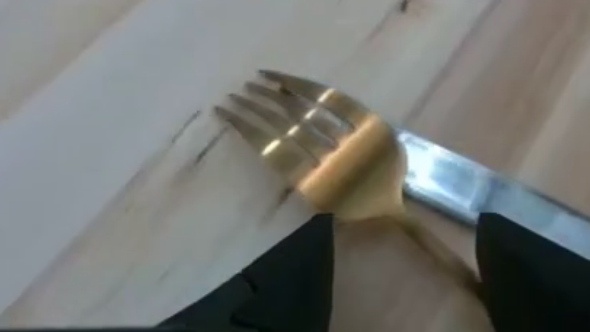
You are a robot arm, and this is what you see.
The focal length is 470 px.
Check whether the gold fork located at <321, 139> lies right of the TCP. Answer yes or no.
No

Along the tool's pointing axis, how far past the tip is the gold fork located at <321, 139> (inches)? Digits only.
0.5

